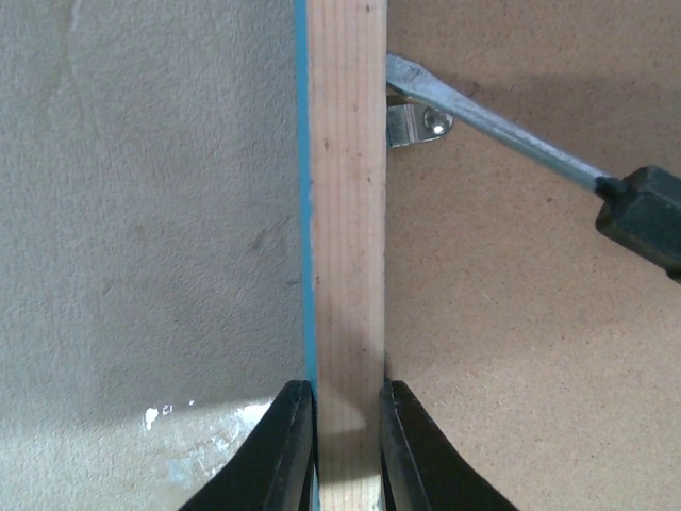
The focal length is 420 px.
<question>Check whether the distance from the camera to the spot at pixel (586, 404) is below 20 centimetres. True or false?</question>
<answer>True</answer>
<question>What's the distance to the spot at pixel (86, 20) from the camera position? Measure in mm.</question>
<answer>79 millimetres</answer>
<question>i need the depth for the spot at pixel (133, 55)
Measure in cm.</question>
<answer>8.2 centimetres</answer>
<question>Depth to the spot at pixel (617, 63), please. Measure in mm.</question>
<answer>94 millimetres</answer>
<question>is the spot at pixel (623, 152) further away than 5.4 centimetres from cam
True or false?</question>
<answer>True</answer>
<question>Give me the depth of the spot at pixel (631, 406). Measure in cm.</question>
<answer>11.4 centimetres</answer>
